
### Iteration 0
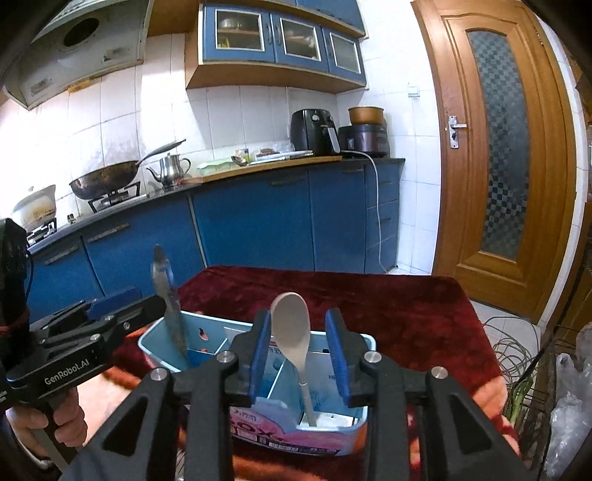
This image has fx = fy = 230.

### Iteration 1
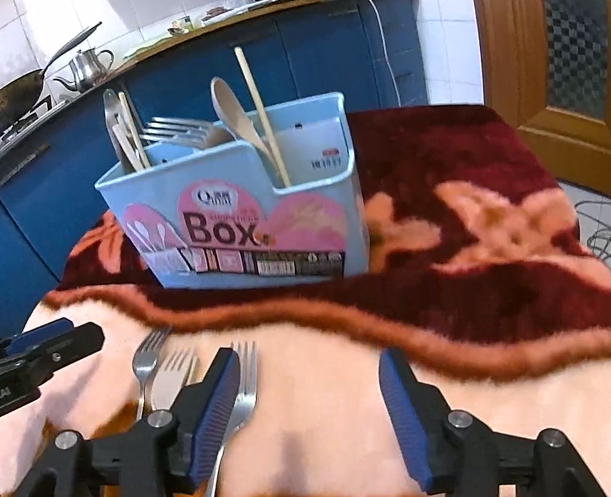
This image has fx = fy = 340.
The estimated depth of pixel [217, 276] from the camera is 24.9cm.
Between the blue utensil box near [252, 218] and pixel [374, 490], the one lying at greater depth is the blue utensil box near [252, 218].
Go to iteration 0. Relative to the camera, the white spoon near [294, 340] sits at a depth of 15.2cm.
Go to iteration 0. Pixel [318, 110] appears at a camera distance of 101.0cm.
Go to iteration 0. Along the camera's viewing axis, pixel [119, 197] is 65.0cm out.
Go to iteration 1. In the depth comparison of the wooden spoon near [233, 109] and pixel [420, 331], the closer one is pixel [420, 331].
